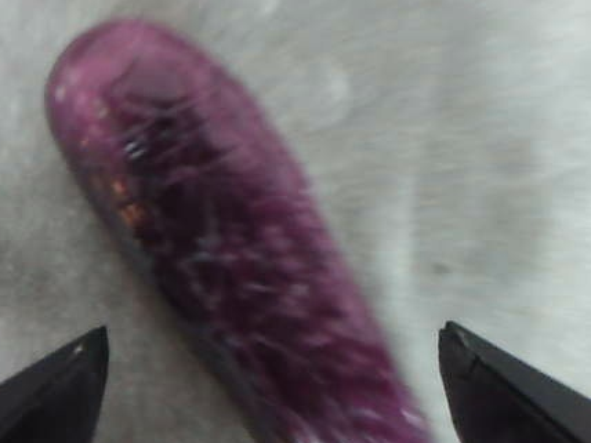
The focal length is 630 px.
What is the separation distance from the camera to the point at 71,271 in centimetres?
15.3

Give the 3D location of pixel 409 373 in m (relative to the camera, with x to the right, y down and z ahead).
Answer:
(0.032, 0.042, 0.177)

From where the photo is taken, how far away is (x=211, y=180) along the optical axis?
129mm

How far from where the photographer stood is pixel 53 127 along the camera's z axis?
0.454 ft

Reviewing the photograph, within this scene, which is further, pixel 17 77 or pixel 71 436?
pixel 17 77

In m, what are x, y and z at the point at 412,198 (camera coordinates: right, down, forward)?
(0.034, -0.007, 0.181)

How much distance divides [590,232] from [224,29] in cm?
12.7

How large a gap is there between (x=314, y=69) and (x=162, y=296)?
0.079 metres

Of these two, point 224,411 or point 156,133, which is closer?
point 156,133

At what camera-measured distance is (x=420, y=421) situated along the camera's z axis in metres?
0.172

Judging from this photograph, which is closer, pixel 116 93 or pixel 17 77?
pixel 116 93

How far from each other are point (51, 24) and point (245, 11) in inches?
1.98

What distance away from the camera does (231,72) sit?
169 millimetres

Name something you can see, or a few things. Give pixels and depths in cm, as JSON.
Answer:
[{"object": "eggplant", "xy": [238, 287], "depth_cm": 13.0}]

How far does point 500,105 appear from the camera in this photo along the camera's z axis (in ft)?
0.631

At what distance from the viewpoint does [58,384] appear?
10.4cm

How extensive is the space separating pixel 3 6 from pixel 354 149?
9.8cm

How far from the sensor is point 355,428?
0.435 ft
